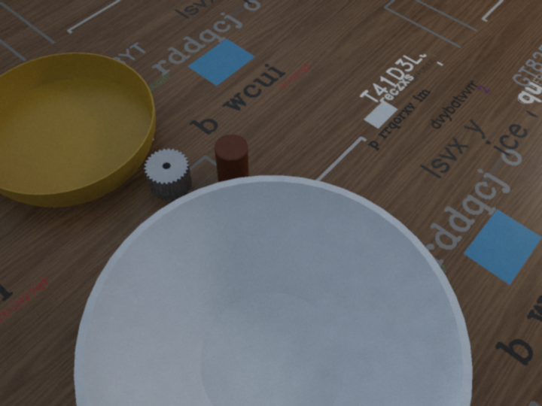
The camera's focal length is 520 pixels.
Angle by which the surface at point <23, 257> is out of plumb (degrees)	90
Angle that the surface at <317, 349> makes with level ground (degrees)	0
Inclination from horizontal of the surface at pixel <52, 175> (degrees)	0
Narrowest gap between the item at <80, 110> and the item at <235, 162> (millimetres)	57
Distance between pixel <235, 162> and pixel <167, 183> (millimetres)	54
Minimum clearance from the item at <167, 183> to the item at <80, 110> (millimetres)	8
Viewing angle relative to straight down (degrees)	33
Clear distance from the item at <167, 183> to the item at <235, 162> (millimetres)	21
